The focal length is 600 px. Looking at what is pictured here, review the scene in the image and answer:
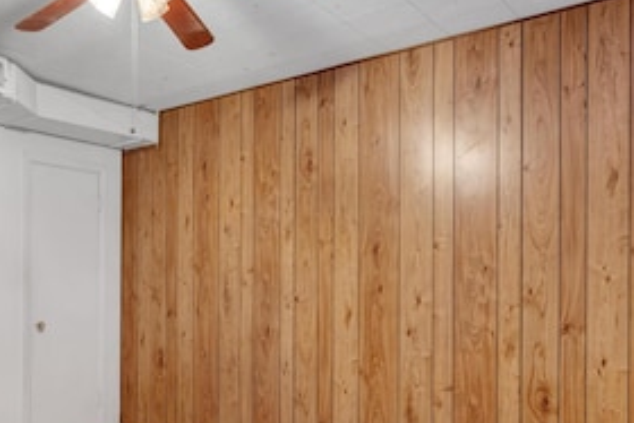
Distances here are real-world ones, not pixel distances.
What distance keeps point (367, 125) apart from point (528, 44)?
33.3 inches

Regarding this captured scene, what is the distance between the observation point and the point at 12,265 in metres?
3.74

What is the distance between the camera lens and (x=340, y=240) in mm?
3719

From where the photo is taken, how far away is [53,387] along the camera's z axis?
395cm

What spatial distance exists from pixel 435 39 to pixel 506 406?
75.8 inches

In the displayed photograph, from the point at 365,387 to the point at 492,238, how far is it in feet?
3.49

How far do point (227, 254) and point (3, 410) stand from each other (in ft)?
6.12

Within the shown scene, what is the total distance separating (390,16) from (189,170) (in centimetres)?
182

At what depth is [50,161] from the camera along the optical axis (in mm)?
4097

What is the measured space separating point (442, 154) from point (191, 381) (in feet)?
7.37

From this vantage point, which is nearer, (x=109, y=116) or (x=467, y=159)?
(x=467, y=159)

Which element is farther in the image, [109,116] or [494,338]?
[109,116]

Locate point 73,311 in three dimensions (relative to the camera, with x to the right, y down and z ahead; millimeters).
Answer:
(-1827, 744, 4191)

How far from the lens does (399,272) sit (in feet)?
11.6

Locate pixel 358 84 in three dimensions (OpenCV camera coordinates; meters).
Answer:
(0.19, -0.71, 3.76)

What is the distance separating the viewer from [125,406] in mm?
4489

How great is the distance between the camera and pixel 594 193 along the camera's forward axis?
316 centimetres

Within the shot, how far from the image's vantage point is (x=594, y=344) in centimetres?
308

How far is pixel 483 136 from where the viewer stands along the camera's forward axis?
3420 millimetres

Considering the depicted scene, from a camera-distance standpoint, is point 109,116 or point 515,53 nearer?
point 515,53

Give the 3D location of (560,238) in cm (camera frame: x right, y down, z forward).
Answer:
(109, 15, 320)
